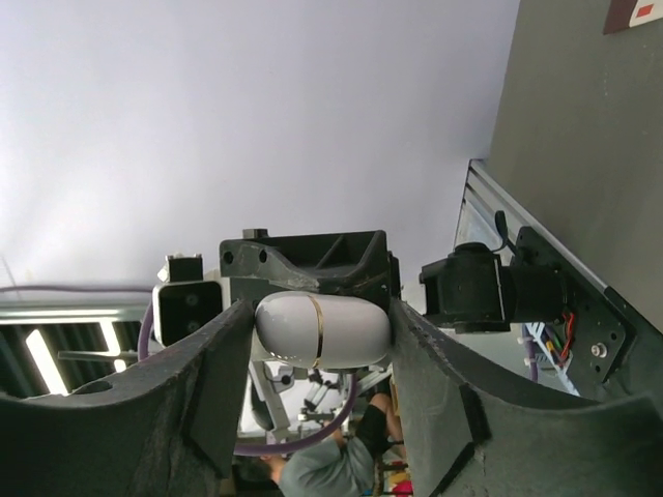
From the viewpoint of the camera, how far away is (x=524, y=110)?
0.512 m

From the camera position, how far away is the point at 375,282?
0.575 ft

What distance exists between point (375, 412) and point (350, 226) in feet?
7.890

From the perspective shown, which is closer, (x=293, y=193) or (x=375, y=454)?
(x=293, y=193)

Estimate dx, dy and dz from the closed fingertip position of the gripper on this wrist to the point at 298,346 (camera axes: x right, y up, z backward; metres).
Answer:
(-0.007, -0.011, 0.013)

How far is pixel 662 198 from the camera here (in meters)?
0.313

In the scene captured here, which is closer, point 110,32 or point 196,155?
point 110,32

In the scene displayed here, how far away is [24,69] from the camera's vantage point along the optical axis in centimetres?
56.1

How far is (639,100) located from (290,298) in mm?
359

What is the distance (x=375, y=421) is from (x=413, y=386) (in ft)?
9.447

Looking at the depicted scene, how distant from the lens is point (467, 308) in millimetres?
388

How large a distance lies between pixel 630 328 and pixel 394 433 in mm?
2708

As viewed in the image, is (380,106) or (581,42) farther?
(380,106)

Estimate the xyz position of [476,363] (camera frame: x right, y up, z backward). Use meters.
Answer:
(0.031, -0.024, -0.088)

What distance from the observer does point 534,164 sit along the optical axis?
1.619ft

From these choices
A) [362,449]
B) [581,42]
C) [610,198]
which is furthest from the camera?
[362,449]

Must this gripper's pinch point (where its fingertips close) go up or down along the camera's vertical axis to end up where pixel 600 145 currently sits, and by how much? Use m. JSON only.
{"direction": "up", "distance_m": 0.120}

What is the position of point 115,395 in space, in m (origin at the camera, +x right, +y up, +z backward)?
(-0.035, -0.023, -0.066)

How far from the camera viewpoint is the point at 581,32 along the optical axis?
0.399 metres

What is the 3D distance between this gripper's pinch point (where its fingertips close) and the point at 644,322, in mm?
323

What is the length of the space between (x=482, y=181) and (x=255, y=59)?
389 millimetres

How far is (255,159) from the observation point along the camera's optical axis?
65.2 cm

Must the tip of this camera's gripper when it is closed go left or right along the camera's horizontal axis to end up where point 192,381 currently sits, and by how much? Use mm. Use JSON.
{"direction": "left", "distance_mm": 24}

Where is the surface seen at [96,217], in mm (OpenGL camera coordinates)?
(-397, 57, -682)

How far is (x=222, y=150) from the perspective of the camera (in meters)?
0.640

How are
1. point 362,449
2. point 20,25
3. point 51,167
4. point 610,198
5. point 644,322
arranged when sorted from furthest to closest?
point 362,449 > point 51,167 > point 20,25 > point 610,198 > point 644,322

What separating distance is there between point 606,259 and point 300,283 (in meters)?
0.337
